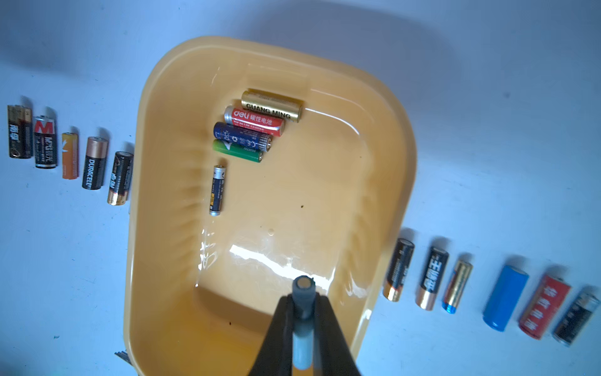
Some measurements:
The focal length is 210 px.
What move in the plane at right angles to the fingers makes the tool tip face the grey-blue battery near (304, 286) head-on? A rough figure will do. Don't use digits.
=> right by two millimetres, up by fourteen millimetres
